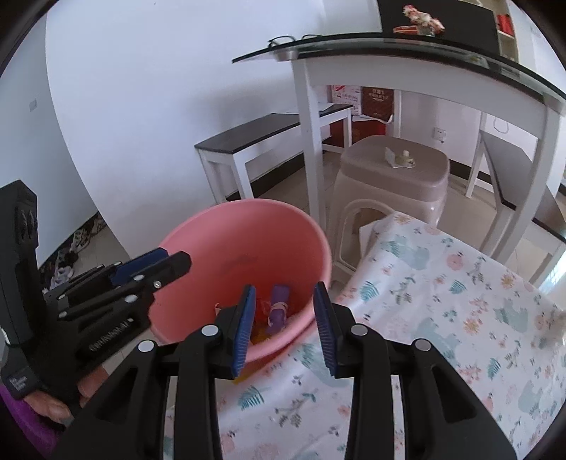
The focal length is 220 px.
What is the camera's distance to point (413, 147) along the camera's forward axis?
1.640 feet

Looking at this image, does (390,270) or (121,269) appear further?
(390,270)

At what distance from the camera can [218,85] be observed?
82.7 centimetres

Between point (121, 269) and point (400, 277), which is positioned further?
point (400, 277)

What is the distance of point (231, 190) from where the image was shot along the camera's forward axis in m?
1.15

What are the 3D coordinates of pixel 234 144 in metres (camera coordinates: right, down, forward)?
(-0.189, -0.339, 0.766)

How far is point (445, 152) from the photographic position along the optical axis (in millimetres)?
1186

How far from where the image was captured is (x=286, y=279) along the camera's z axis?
35.2 cm

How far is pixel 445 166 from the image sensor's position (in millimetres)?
413

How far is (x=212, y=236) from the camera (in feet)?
1.06

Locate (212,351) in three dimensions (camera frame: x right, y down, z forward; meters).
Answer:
(-0.027, 0.045, 0.070)

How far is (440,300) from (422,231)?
0.10 meters

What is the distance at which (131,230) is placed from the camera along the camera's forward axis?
0.79m

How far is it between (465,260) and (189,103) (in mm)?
1052

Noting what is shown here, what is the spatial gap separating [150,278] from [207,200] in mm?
1010

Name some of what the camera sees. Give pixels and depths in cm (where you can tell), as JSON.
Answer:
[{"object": "white glass-topped table", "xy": [424, 64]}, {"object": "dark-topped bench", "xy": [254, 138], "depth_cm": 77.2}, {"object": "floral tablecloth", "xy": [442, 301], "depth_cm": 18.3}, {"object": "beige plastic stool", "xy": [392, 177], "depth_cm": 41.3}]

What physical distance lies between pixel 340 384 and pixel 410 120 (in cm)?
168.0

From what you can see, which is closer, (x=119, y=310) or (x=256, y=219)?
(x=119, y=310)
